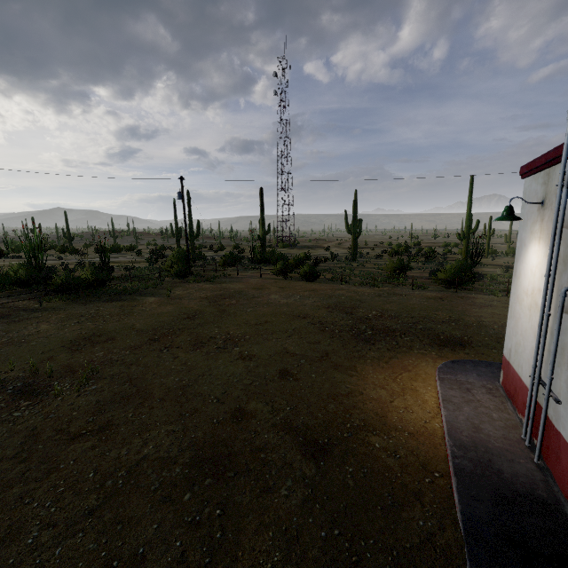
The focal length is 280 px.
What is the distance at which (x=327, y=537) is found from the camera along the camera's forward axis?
360cm

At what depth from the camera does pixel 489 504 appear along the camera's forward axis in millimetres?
3961

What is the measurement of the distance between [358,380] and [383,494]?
3.21 m

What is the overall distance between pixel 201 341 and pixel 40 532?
6.65m

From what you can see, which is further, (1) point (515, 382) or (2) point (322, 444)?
(1) point (515, 382)

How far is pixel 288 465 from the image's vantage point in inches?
185

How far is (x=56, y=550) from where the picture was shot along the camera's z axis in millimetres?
3498

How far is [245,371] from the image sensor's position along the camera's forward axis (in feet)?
25.8

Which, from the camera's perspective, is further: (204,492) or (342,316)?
(342,316)

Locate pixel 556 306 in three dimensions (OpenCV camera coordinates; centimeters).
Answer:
(434, 36, 454)

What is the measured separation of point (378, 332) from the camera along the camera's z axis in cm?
1065

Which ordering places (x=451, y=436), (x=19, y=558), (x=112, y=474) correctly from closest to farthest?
(x=19, y=558) → (x=112, y=474) → (x=451, y=436)

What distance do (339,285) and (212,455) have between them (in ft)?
58.0

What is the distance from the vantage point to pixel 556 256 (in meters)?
4.38

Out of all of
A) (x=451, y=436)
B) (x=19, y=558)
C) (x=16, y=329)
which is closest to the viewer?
(x=19, y=558)

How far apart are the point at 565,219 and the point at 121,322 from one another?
568 inches

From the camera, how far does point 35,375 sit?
7.91 meters

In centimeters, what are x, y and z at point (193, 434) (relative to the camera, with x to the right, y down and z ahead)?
(-176, 293, 554)

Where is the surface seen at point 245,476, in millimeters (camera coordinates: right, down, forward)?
(-615, 3060, 4523)

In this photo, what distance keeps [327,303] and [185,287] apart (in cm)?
1103

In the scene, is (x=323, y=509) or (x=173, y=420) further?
(x=173, y=420)

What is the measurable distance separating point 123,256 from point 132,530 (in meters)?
53.7

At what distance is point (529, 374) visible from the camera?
211 inches
